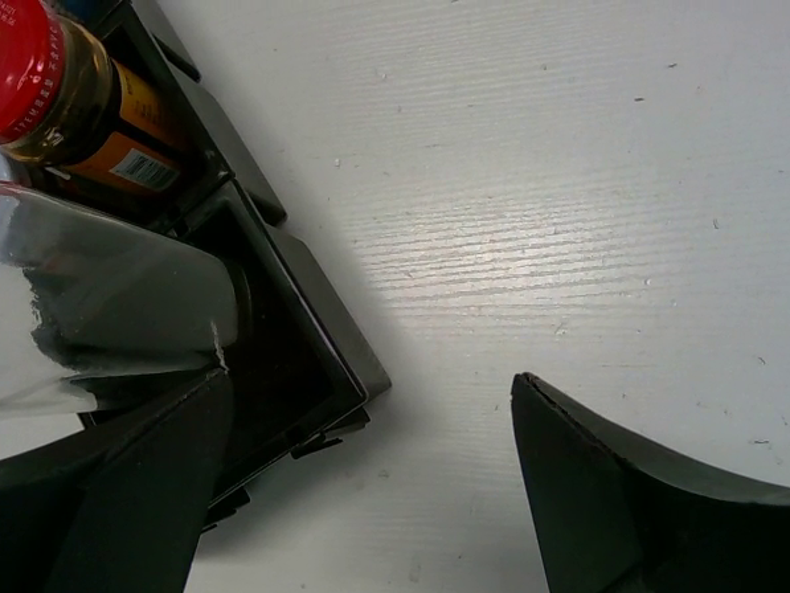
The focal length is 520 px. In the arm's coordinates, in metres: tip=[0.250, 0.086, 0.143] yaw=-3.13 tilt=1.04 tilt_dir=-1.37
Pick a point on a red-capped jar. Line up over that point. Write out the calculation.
Red-capped jar: at (53, 99)
Going straight down, the gripper lands at: (460, 386)
Error right in the image ≈ -0.137 m
Error up in the image ≈ 0.112 m
Image right, in the arm's axes = (cos(yaw), sin(yaw)) = (cos(-3.13), sin(-3.13)) = (-1.000, -0.012)
Image up, in the arm's axes = (-sin(yaw), cos(yaw)) = (0.012, -1.000)
Move = error right × image right + error up × image up = -0.137 × (-1.000, -0.012) + 0.112 × (0.012, -1.000) = (0.138, -0.110) m
Goal = tip + move = (0.250, 0.086) + (0.138, -0.110) = (0.388, -0.024) m
Length of the move = √(0.138² + (-0.110)²) = 0.176 m
Lined up before the move (within 0.02 m)? 0.176 ≥ 0.02, so no
